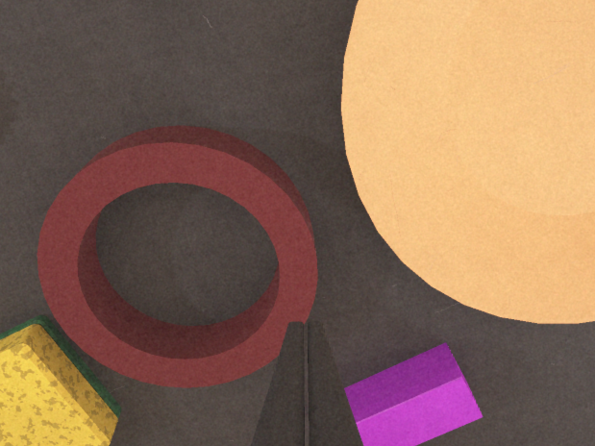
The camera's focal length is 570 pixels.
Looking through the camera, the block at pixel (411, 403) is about 25cm away.
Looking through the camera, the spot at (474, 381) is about 27cm away.
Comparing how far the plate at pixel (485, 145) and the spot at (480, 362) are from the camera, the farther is the spot at (480, 362).
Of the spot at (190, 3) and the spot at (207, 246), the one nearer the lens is the spot at (190, 3).
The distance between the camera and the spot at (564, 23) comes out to 21cm.
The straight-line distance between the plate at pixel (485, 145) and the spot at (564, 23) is 5cm.
